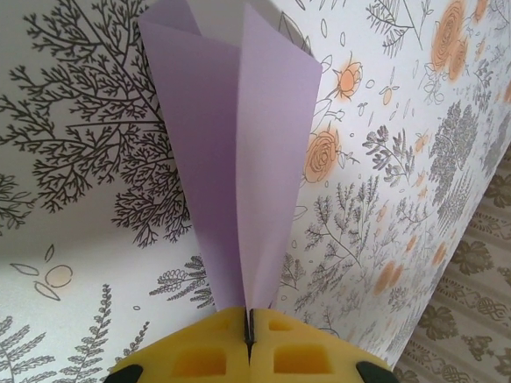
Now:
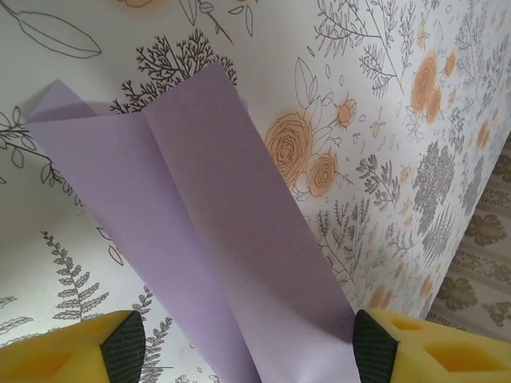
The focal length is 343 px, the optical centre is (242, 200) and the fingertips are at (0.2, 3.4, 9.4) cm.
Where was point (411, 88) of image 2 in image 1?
[432, 41]
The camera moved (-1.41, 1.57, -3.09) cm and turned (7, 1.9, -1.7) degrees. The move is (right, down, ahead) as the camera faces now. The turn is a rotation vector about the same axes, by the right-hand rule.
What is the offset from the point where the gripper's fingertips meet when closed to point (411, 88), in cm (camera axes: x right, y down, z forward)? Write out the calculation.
Match in image 1: (432, 41)
Lens distortion: small, but there's too little parallax to triangulate reliably
Depth by eye ≈ 25.8 cm
Right of the camera ≈ 12.9 cm
Down from the camera ≈ -8.5 cm
Offset = (right, down, depth) - fingertips = (12.9, -8.5, 25.8) - (0.2, 3.4, 9.4) = (12.7, -11.9, 16.4) cm
Between the fingers? no
